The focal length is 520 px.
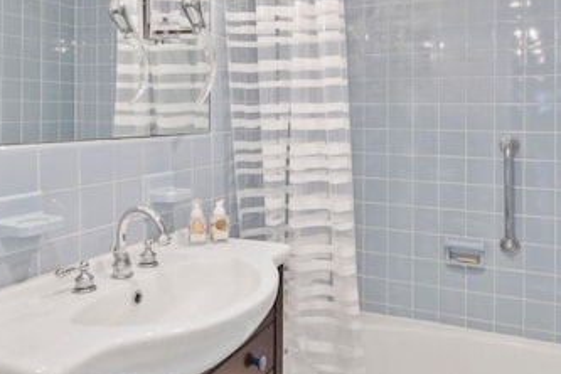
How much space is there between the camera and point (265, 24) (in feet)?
6.31

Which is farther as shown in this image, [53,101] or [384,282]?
[384,282]

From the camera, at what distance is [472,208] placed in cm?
235

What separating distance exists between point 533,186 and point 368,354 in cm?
108

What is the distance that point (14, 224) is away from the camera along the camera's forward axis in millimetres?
1191

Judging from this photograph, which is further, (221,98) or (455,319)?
(455,319)

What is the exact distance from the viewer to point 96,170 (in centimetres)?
144

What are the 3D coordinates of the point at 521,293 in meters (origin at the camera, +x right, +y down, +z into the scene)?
(1.07, 0.46, 2.33)

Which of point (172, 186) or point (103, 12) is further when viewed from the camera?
point (172, 186)

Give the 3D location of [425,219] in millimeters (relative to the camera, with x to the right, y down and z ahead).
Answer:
(686, 146, 2457)

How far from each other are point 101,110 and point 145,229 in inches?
15.2

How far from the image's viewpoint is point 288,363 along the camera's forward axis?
6.97 ft

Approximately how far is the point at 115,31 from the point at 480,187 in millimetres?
1676

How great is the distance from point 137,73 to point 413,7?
54.4 inches

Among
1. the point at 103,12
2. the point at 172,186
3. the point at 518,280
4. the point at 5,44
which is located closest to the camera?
the point at 5,44

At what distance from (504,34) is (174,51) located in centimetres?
143

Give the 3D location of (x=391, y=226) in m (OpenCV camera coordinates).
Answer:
(0.54, 0.18, 2.54)

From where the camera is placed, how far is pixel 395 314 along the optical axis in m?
2.60

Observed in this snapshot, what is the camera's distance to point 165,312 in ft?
4.66

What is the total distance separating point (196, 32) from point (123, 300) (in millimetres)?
958

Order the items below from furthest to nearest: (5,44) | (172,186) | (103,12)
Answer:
(172,186) → (103,12) → (5,44)

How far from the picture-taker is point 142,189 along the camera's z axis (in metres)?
1.60

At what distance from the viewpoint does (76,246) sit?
1400 mm
